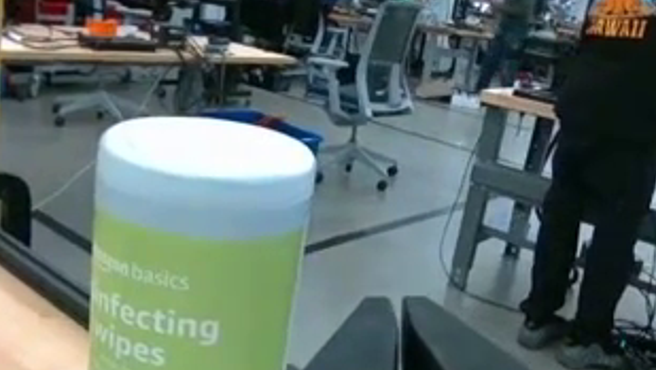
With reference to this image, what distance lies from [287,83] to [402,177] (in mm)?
946

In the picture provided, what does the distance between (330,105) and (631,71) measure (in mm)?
2040

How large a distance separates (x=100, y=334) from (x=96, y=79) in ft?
16.908

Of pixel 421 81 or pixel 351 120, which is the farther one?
pixel 421 81

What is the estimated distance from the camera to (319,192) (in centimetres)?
372.4

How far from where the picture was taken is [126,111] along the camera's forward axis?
451.8 cm

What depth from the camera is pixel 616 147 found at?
203.4 cm

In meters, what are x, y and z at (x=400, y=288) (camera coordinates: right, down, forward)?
(0.284, 0.406, 2.690)

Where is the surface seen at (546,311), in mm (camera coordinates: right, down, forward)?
(749, 434, 2334)

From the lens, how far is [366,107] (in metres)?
3.764

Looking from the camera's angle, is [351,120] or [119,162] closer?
[119,162]

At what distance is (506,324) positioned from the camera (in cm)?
253.6

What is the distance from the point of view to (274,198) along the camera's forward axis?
1.011 feet

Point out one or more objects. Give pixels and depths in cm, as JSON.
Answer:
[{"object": "person", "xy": [633, 96], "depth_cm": 197.7}]

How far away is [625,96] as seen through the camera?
198.4 centimetres

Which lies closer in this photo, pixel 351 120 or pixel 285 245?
pixel 285 245

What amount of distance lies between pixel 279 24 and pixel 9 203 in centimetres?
448.6

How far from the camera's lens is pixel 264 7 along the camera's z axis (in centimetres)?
503.0
